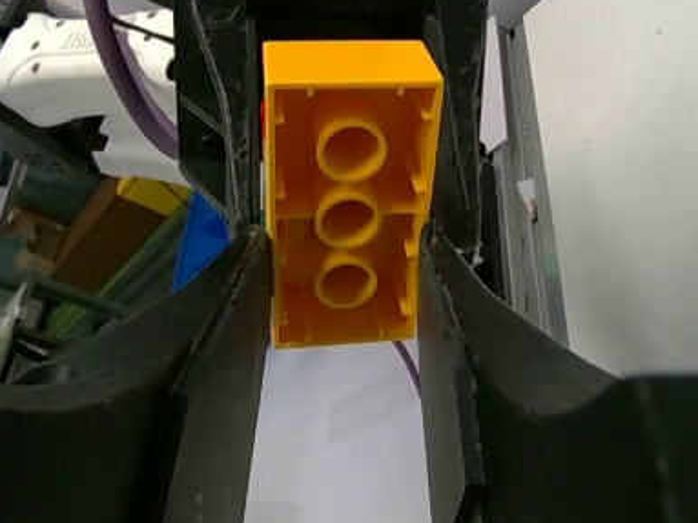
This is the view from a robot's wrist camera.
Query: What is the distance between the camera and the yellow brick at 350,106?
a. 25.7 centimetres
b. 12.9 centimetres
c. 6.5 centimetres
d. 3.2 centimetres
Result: b. 12.9 centimetres
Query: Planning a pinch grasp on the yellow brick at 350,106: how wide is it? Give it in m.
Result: 0.031 metres
